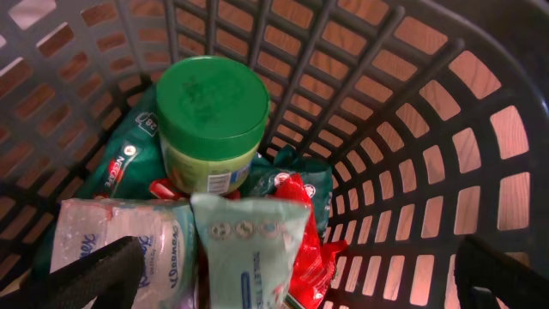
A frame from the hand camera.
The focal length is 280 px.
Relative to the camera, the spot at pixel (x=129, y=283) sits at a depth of 3.5 in.
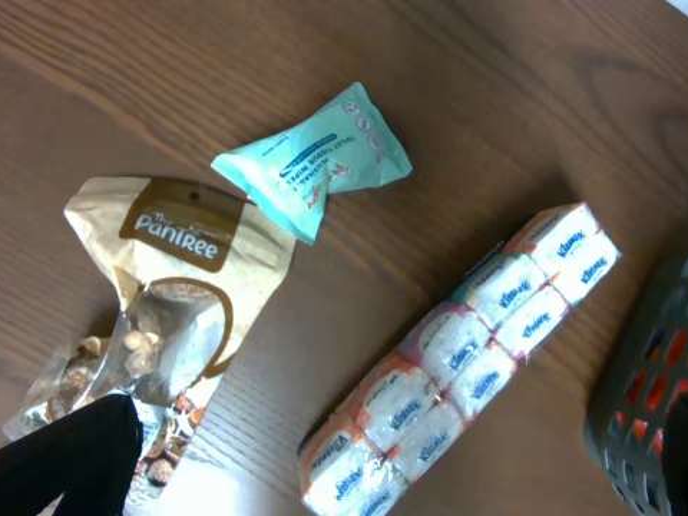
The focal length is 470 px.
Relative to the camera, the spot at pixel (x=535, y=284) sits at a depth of 12.2 in.
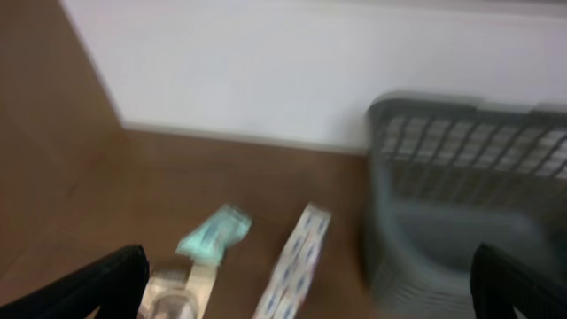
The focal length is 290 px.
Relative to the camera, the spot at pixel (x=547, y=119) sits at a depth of 17.6 in.
